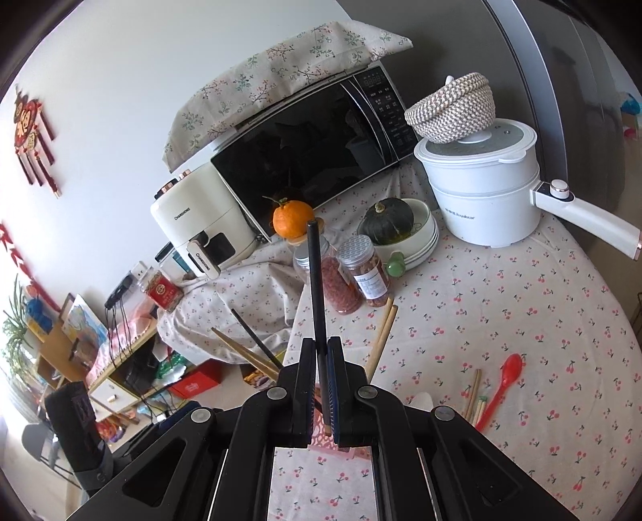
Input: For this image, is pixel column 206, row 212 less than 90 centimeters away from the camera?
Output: yep
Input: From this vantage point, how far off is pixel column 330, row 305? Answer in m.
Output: 0.496 meters
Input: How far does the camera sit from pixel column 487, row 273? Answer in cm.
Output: 34.5 centimeters
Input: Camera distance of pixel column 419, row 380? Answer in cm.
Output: 29.8 centimeters
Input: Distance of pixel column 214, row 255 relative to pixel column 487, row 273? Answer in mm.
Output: 634 millimeters
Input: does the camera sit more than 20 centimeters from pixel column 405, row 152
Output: yep
